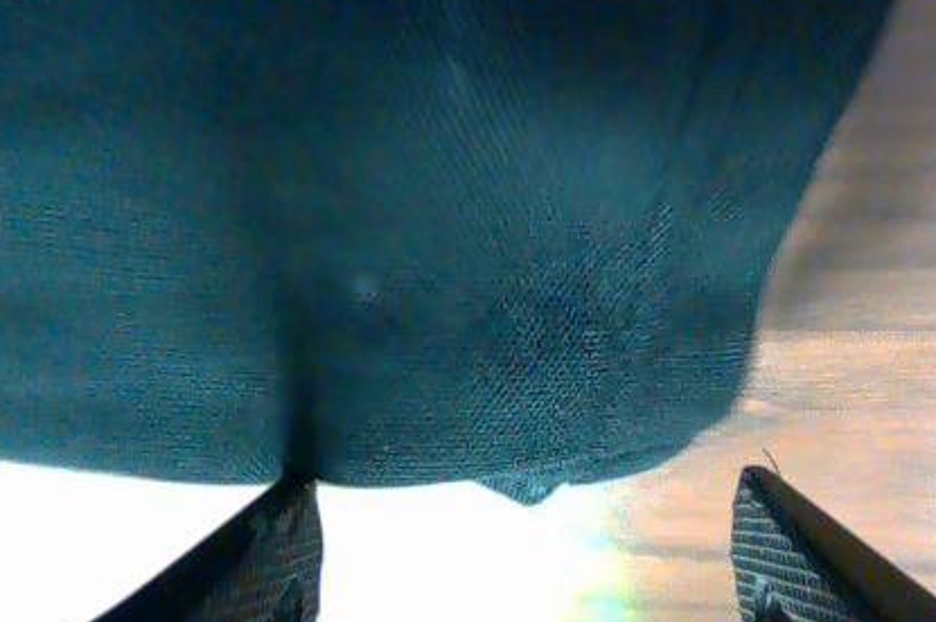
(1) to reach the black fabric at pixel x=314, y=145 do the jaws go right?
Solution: No.
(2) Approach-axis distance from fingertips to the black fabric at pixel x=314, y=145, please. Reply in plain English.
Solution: Around 1.2 cm forward.
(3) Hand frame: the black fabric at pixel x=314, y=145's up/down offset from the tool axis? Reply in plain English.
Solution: Move 4.8 cm up.
